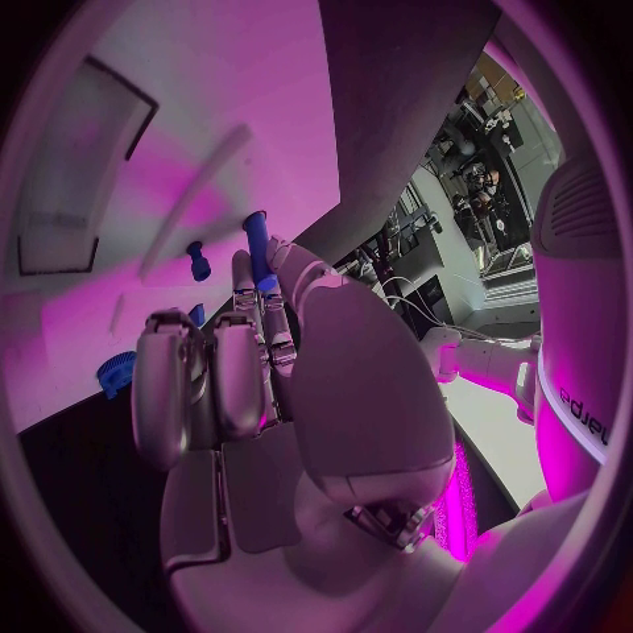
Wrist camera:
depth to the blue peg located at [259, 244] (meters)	0.128
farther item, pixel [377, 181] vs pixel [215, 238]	pixel [377, 181]
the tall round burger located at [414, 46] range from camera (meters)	not in frame
